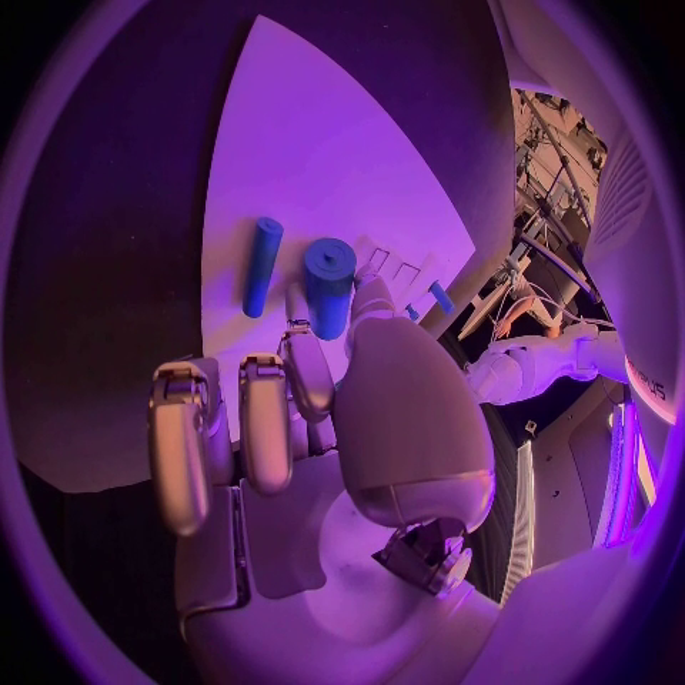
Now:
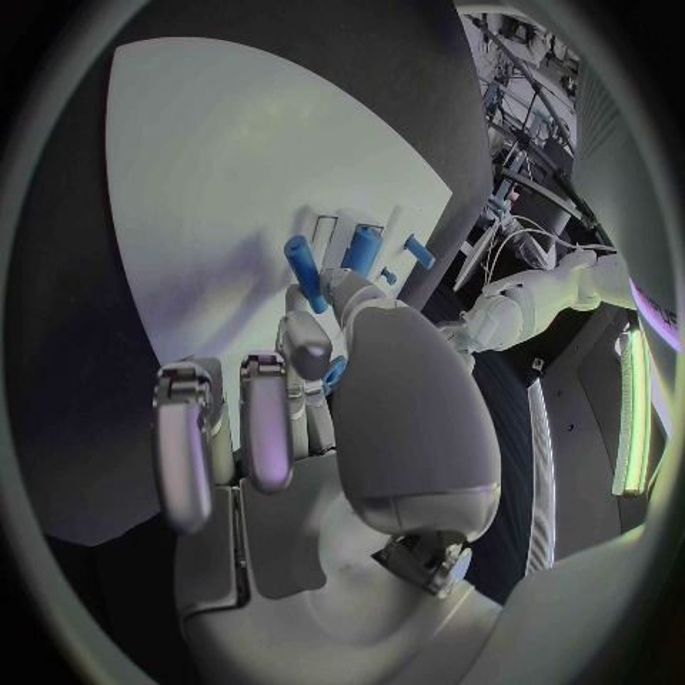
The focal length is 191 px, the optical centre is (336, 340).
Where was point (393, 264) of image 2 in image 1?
[417, 303]
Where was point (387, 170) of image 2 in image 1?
[430, 221]
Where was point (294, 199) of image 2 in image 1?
[360, 227]
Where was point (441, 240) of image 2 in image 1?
[458, 289]
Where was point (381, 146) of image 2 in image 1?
[431, 201]
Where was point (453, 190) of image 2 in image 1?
[476, 247]
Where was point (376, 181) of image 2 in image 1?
[420, 229]
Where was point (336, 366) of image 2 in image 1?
hidden
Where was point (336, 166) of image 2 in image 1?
[395, 209]
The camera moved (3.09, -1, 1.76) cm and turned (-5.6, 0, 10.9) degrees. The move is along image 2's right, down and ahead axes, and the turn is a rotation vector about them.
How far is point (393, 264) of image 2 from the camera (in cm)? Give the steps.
Same point in image 1: (417, 303)
Lens distortion: too large to triangulate
Depth by eye ≈ 26.6 cm
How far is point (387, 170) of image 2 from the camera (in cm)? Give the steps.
Same point in image 1: (430, 221)
Lens distortion: too large to triangulate
Depth by eye ≈ 14.5 cm
